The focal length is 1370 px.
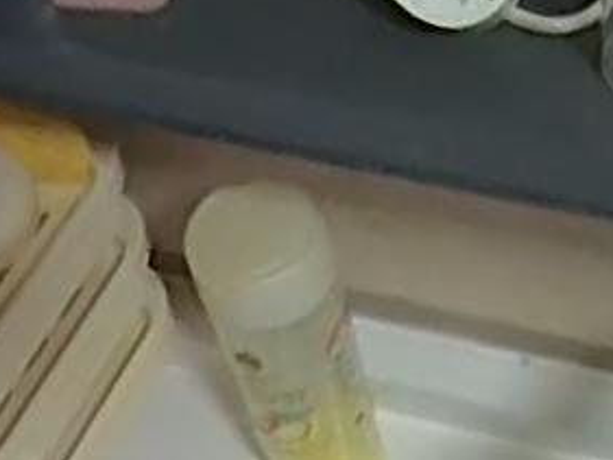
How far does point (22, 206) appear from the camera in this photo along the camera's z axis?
1.908 ft

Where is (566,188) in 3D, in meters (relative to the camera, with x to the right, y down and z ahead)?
(0.085, -0.014, 0.446)

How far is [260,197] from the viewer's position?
1.887ft

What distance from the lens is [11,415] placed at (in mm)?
570

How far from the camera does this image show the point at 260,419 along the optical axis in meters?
0.66

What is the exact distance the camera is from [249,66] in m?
0.47

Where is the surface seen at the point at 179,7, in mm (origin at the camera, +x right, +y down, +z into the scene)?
(-43, -77, 483)

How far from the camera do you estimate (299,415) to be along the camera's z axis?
64.1cm

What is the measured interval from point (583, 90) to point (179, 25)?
0.14 m

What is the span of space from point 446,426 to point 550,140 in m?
0.30

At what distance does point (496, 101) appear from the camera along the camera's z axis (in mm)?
445

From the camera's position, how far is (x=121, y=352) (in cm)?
63.2

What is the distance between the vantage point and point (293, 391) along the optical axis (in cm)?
62.5

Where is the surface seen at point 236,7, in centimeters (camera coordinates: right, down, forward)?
(-2.3, -7.7, 47.9)
